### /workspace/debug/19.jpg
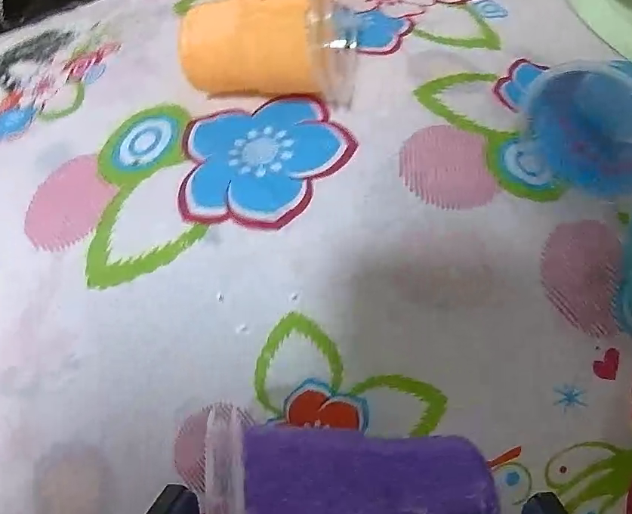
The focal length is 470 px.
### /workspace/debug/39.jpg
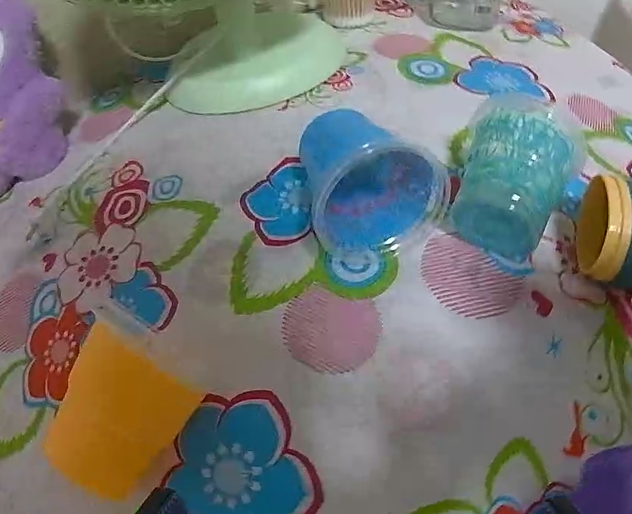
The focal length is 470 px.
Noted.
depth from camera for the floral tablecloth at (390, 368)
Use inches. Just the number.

9.2

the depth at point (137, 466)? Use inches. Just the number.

7.5

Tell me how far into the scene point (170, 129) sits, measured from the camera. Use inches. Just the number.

15.2

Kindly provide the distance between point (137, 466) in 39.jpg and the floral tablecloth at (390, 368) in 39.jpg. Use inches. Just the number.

5.4

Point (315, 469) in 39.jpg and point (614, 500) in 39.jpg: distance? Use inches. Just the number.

5.5

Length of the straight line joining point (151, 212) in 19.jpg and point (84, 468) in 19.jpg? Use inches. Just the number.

4.8

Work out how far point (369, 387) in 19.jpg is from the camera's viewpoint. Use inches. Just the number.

6.9

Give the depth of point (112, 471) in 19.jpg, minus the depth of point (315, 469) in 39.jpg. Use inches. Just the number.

-1.7

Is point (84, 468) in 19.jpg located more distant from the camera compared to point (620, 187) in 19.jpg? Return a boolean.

false

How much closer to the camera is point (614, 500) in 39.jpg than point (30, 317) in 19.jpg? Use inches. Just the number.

2.5

